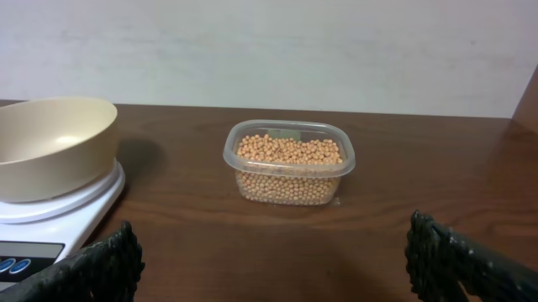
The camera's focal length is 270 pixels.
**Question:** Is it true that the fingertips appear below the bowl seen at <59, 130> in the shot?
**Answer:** Yep.

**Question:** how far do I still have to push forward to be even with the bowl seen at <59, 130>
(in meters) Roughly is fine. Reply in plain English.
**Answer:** Ignoring sideways offset, the bowl seen at <59, 130> is ahead of the fingertips along the gripper's pointing direction by 0.28 meters.

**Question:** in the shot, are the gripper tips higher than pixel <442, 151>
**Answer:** Nope.

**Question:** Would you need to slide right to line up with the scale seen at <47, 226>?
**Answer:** Nope

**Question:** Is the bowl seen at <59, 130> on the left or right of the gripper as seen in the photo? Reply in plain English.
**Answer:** For alignment with the bowl seen at <59, 130>, the direction of travel is left.

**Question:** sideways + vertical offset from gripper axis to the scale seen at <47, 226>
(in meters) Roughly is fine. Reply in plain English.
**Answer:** The sideways and vertical offset from the gripper's axis to the scale seen at <47, 226> is 0.23 meters left and 0.12 meters down.

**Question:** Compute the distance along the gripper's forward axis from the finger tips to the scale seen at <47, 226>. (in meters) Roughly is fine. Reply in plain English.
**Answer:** Only counting the approach direction, the scale seen at <47, 226> is forward of the fingertip plane by 0.15 meters.

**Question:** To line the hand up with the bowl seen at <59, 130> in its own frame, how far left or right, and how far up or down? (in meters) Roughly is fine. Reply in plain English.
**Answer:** In the gripper's frame, pointing the fingers straight at the bowl seen at <59, 130> calls for a shift of 0.29 meters left and 0.06 meters down.

